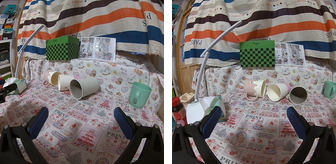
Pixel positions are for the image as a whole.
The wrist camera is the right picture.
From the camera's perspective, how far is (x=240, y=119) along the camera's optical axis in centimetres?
22.2

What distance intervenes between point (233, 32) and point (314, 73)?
0.535m

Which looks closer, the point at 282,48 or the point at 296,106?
the point at 296,106

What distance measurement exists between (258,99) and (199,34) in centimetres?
58.9

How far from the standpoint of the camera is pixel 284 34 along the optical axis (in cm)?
42.0

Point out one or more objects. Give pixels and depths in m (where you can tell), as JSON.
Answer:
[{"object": "red-capped bottle", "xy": [177, 111]}, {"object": "mint green mug", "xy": [331, 91]}, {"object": "pink mug", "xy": [254, 90], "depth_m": 0.343}, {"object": "cream cup", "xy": [277, 92], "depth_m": 0.349}, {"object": "tissue pack", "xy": [207, 109], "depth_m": 0.169}, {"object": "grey-white cup", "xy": [298, 95], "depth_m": 0.357}]

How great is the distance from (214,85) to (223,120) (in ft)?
1.122

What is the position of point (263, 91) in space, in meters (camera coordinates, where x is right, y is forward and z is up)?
(0.044, 0.367, -0.045)

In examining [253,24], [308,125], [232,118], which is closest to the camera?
[308,125]

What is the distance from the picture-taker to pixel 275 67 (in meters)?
0.382

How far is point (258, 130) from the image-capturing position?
18.1 cm

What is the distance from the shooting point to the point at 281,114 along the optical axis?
0.783 feet

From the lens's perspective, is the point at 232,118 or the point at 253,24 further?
the point at 253,24

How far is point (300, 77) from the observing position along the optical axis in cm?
37.1

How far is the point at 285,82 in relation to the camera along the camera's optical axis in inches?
15.62

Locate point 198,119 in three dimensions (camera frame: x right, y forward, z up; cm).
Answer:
(-14.8, 14.8, -9.7)

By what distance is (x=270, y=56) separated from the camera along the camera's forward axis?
13.75 inches

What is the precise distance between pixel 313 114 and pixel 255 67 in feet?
1.145
